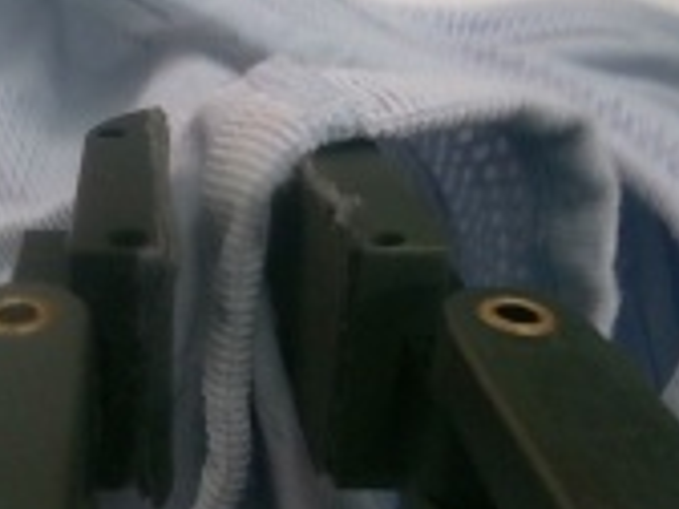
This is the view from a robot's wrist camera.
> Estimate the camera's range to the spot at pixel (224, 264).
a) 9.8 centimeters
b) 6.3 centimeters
a)
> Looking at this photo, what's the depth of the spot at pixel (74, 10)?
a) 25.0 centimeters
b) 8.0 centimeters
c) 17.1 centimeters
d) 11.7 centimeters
c)
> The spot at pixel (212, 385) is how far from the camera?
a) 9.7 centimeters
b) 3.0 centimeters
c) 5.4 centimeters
a)
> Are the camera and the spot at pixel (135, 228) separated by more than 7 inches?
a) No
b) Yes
a)
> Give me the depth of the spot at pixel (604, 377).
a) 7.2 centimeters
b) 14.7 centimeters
a)
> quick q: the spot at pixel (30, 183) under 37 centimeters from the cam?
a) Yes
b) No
a)
